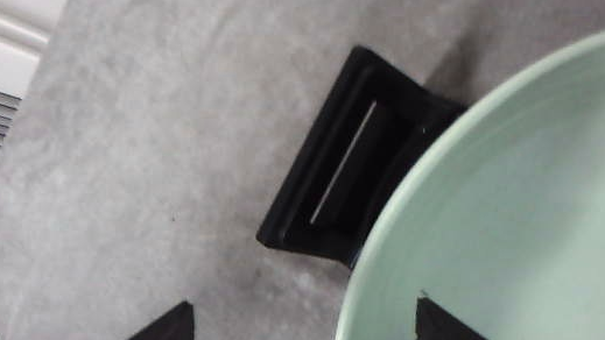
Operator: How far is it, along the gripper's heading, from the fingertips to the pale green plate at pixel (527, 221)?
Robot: Roughly 64 mm.
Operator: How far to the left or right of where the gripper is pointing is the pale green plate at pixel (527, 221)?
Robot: Right 78 mm.
